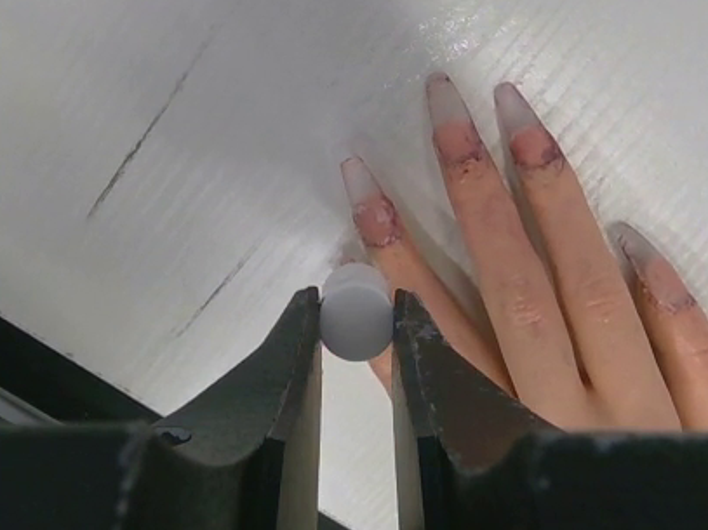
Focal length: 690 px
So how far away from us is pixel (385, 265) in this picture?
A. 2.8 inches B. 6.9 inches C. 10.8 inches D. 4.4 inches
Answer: B. 6.9 inches
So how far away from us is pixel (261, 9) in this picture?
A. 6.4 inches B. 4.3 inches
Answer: A. 6.4 inches
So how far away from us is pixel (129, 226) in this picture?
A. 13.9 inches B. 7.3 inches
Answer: B. 7.3 inches
